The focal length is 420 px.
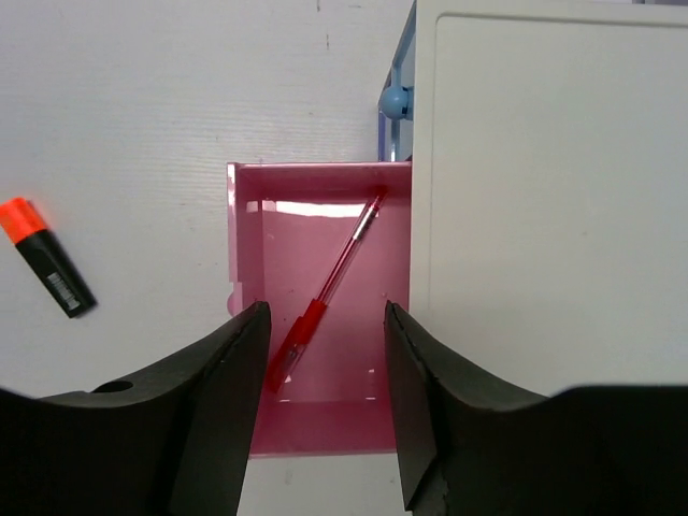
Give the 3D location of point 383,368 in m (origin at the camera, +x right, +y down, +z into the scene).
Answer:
(0.026, 0.069, 0.281)

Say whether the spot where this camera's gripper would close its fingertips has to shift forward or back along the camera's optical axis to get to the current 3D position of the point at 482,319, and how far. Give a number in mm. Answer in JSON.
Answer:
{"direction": "forward", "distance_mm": 61}

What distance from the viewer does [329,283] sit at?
10.82 inches

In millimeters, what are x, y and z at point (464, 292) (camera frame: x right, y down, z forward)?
(60, 14, 209)

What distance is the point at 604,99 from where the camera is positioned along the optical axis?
208 millimetres

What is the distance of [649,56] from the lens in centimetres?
20.7

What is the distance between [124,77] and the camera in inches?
13.67

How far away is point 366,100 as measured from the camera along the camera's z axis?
1.175 ft

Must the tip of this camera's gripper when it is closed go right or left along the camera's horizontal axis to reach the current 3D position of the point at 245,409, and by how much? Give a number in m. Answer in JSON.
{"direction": "left", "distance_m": 0.020}

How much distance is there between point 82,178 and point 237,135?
134mm

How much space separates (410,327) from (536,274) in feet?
0.41

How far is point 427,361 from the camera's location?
0.09m

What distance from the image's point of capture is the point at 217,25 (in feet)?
1.15

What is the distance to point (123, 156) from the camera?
1.149 ft

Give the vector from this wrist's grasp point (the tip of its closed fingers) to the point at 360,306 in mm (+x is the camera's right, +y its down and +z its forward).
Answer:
(17, 12, 131)

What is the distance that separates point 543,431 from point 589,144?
21.2 cm

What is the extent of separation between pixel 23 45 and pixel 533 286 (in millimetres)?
427

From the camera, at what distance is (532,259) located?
21.0 centimetres

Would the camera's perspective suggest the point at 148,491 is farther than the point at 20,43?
No

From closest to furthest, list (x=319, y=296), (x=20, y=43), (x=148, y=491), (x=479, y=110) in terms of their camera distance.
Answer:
(x=148, y=491), (x=479, y=110), (x=319, y=296), (x=20, y=43)

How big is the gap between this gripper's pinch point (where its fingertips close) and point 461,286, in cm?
8.8

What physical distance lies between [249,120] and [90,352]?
23.9 centimetres

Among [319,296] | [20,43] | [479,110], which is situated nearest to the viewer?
[479,110]

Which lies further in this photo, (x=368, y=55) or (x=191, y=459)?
(x=368, y=55)

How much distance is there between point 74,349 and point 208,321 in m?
0.12

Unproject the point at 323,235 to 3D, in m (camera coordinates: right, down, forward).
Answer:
(-0.014, -0.019, 0.275)

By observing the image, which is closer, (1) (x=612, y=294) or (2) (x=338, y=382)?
(1) (x=612, y=294)
